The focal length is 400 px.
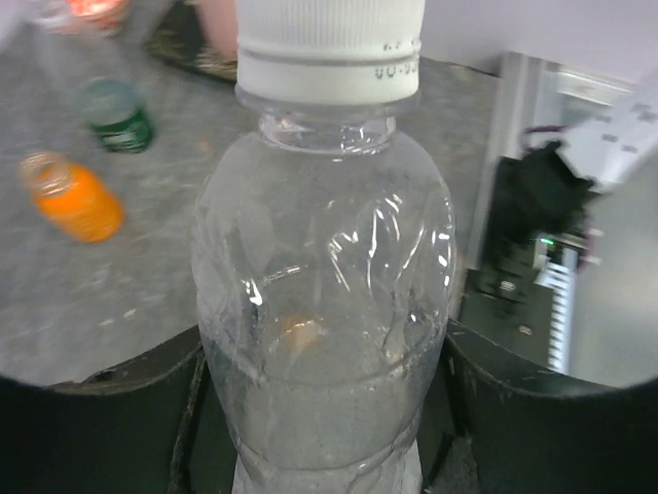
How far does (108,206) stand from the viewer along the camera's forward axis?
0.446 metres

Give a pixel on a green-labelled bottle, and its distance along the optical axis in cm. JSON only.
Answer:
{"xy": [118, 113], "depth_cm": 40.3}

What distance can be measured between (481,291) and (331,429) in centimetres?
44.2

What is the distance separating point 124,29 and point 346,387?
2.320 ft

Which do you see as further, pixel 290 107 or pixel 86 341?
pixel 86 341

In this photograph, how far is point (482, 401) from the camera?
0.230 ft

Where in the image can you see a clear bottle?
[324, 288]

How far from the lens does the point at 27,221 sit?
1.555ft

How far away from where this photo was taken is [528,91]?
1.991ft

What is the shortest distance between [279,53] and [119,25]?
67.7 centimetres

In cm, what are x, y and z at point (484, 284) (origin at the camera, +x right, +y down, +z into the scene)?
(17.8, 4.3, 47.9)

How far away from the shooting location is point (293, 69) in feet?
0.209

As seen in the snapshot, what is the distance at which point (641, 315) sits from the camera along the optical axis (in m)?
0.488

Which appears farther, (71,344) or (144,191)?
(144,191)

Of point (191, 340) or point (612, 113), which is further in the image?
point (612, 113)

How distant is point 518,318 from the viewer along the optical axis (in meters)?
0.470

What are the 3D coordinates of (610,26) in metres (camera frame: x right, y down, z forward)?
(0.386, -0.311, 0.559)

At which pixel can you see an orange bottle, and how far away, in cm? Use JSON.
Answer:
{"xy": [77, 201], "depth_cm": 40.4}

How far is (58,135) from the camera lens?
0.520 metres

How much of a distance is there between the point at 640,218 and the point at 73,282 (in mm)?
720
